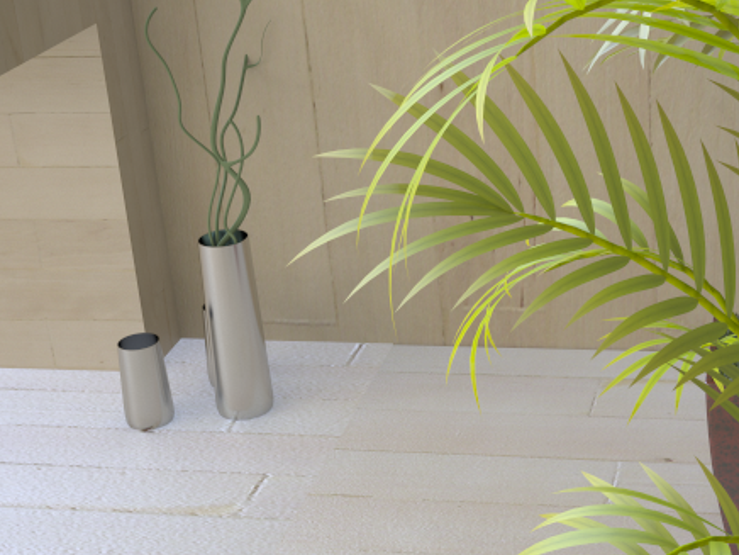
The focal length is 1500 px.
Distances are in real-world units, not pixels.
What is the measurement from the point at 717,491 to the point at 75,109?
1.42 metres

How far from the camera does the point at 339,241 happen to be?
8.30 ft

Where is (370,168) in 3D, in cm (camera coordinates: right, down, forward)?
(0, -18, 246)

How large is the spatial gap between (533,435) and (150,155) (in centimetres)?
81

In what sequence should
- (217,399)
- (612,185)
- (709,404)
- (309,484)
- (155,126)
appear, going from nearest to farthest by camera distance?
(612,185) → (709,404) → (309,484) → (217,399) → (155,126)

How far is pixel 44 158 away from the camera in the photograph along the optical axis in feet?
8.07

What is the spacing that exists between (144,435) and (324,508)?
39 cm

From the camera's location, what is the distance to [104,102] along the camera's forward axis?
2.39 meters

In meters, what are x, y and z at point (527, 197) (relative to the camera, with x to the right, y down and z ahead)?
(0.26, -0.13, 2.41)

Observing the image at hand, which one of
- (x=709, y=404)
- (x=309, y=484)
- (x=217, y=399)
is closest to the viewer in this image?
(x=709, y=404)

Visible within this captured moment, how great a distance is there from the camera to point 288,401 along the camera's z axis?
7.93 ft

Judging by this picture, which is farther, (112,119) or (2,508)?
(112,119)

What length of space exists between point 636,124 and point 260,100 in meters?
1.45

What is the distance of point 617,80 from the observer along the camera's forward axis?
2298 mm

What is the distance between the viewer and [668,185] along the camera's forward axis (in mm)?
2341

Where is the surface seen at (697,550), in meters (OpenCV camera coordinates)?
(0.42, 0.35, 1.91)

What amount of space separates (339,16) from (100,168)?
1.50ft

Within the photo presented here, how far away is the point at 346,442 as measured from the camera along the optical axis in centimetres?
227

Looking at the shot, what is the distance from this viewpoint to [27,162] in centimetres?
247

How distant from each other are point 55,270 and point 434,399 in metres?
0.68

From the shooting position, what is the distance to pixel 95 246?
2.50 metres

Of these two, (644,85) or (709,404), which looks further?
(644,85)

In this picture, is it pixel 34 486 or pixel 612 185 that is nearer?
pixel 612 185
